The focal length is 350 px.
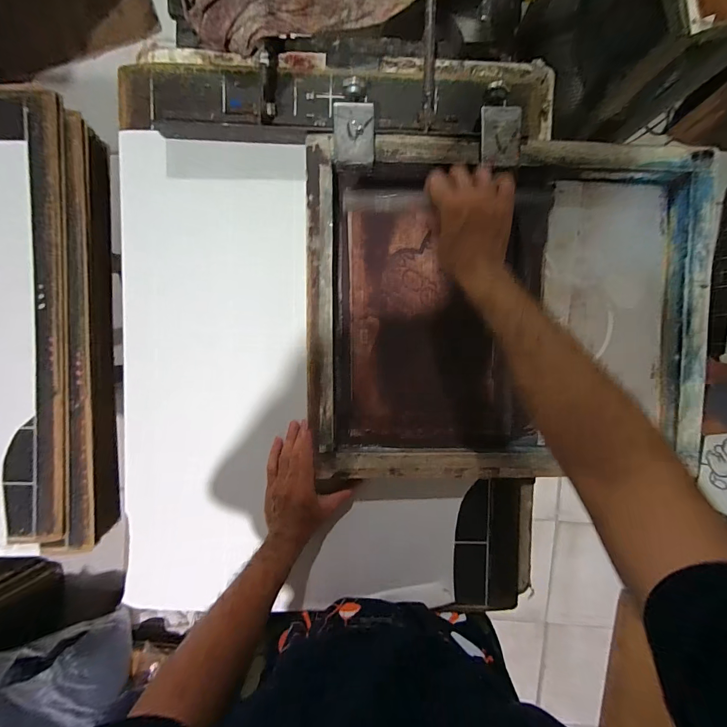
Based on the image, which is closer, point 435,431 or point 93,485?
point 435,431

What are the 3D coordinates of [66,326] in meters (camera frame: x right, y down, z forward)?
(-0.543, -0.069, 0.641)

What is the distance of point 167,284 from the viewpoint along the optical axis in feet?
1.700

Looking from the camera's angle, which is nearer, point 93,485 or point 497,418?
point 497,418

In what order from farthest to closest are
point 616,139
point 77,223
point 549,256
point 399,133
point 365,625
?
point 616,139 > point 77,223 > point 549,256 > point 399,133 > point 365,625

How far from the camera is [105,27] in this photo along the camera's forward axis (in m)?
1.196

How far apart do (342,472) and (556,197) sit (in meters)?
0.503

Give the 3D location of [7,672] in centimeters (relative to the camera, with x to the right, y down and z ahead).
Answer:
(-100.2, 87.0, 100.6)

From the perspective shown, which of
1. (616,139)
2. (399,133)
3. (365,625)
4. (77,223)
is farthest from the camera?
(616,139)

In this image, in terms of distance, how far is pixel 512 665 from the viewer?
1.399m

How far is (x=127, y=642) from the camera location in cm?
111.9

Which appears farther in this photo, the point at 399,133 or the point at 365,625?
the point at 399,133

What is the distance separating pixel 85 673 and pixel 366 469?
123.2 centimetres

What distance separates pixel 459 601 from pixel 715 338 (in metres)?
1.311

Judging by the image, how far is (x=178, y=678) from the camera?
1.009ft

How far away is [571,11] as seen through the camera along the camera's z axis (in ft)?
3.570

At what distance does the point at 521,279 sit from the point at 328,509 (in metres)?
0.442

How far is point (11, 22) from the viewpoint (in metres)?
1.179

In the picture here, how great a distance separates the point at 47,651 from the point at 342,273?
1433 mm

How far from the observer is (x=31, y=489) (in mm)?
643

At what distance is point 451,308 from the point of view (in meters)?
0.511

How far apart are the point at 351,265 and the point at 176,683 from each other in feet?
1.596

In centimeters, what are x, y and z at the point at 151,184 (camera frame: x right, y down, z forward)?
(-30.3, -25.7, 49.8)
